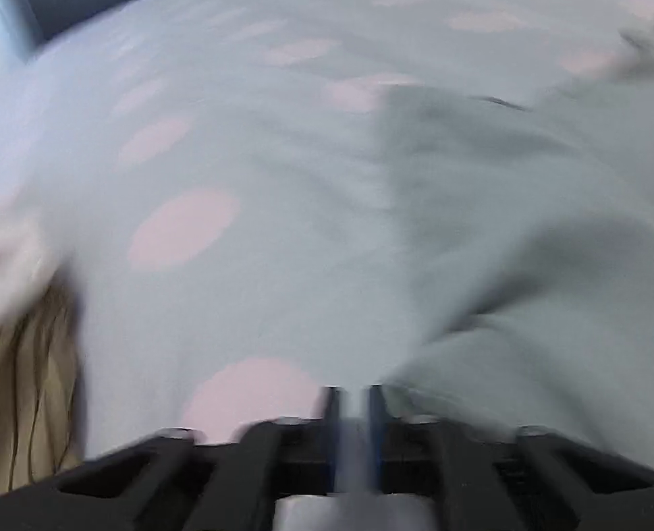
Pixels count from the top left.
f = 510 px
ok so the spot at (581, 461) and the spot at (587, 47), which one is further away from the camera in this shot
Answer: the spot at (587, 47)
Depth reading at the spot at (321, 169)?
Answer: 302 mm
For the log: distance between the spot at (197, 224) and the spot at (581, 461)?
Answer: 260 mm
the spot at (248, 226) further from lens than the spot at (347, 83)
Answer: no
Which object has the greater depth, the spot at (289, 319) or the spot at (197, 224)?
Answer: the spot at (197, 224)
